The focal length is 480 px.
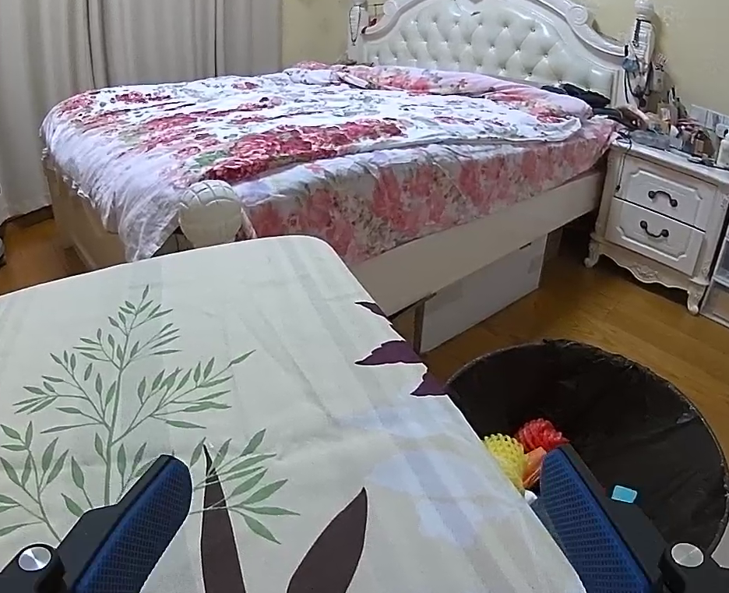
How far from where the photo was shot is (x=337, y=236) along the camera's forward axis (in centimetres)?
87.5

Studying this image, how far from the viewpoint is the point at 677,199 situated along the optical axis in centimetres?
150.8

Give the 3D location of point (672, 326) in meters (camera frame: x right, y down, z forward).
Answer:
(1.148, 0.092, 1.517)

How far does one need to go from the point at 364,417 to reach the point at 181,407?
0.113m

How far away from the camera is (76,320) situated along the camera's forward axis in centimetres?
35.5

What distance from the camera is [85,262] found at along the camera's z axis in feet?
5.971

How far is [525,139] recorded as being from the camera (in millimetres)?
1247

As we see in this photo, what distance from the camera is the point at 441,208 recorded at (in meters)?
1.069

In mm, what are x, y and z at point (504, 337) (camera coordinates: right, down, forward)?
(436, 123, 1445)

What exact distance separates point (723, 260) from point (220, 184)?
1.804m

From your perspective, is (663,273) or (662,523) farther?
(663,273)

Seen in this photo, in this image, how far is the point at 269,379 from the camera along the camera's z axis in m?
0.301

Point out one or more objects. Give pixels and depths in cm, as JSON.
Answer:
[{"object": "table", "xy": [61, 397], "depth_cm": 27.3}]

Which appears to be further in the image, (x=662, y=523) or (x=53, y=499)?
(x=662, y=523)

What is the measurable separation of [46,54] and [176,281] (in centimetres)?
269.1

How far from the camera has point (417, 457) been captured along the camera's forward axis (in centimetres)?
25.2

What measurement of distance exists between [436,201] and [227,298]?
2.432 feet

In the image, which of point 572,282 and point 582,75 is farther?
point 582,75
